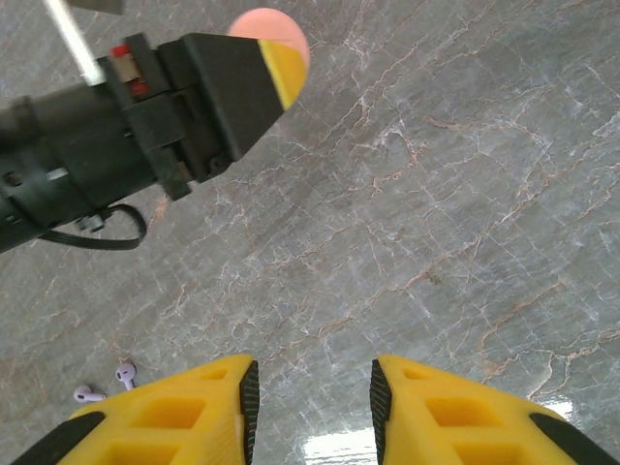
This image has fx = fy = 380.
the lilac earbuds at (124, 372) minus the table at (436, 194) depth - 10 centimetres.
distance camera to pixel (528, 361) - 23 centimetres.
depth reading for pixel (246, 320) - 30 centimetres.
